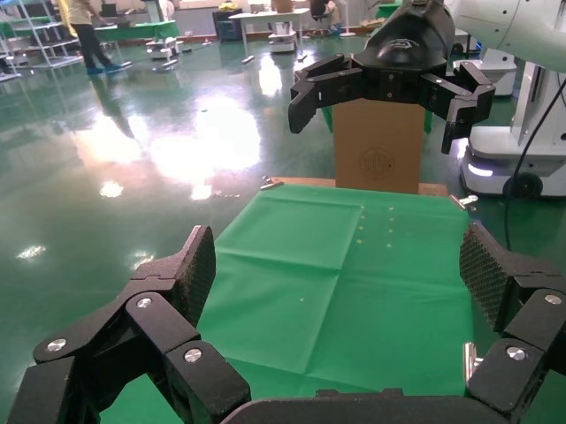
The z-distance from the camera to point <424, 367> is 63.0cm.
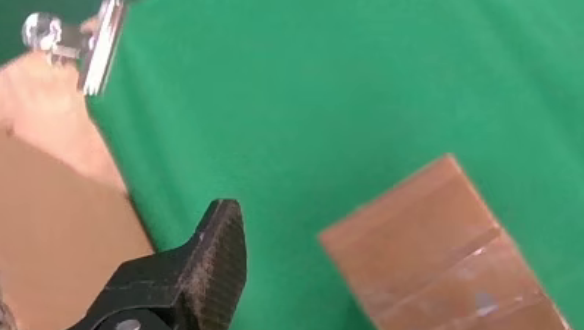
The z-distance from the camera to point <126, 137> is 50.1cm.
